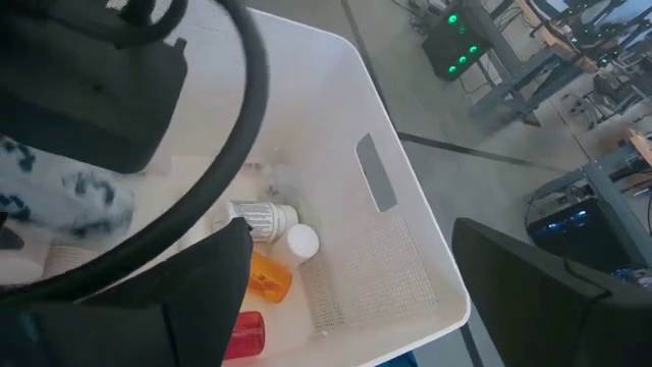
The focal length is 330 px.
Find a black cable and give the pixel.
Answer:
(239, 122)

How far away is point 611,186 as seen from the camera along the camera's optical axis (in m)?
2.240

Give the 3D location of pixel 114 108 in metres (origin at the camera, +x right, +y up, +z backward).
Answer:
(-0.071, 0.025, -0.110)

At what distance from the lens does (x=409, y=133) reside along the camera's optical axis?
231.9 cm

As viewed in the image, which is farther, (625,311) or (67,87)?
(67,87)

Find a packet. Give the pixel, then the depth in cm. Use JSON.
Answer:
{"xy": [61, 194], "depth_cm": 19.5}

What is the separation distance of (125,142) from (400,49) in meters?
3.164

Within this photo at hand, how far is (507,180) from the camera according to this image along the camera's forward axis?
2.690 m

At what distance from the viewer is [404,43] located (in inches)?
120.19

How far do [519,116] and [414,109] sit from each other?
163.0 cm

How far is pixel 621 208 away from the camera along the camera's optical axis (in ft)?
7.066

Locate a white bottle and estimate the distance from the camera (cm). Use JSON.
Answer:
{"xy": [267, 216], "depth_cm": 38.7}

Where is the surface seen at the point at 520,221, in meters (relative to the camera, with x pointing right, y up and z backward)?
(1.472, -0.301, -2.459)

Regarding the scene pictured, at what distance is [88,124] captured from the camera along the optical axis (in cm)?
10.7

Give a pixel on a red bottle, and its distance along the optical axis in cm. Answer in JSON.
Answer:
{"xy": [245, 331], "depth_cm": 32.9}

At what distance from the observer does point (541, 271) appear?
0.070 m

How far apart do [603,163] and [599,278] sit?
3055 millimetres

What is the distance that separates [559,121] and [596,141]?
0.813m

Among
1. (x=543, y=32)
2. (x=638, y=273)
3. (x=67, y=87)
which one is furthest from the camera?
(x=543, y=32)

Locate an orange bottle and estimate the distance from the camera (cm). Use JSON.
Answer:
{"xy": [270, 280], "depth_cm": 37.2}

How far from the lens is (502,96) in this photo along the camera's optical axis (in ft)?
9.509

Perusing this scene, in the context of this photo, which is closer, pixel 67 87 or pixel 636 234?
pixel 67 87
